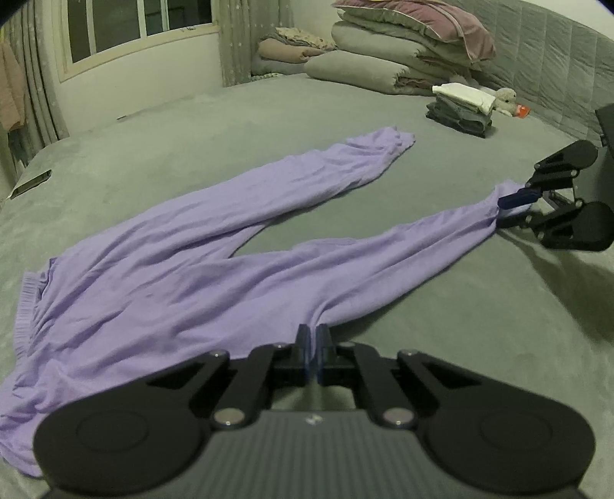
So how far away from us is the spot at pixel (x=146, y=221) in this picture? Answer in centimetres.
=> 29.4 centimetres
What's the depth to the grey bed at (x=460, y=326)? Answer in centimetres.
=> 18.8 centimetres
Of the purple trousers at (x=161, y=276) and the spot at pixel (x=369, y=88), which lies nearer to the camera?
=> the purple trousers at (x=161, y=276)
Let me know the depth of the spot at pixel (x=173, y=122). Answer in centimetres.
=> 70.5 centimetres
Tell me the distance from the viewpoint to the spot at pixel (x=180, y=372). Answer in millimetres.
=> 79 millimetres
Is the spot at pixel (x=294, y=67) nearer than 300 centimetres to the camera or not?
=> yes
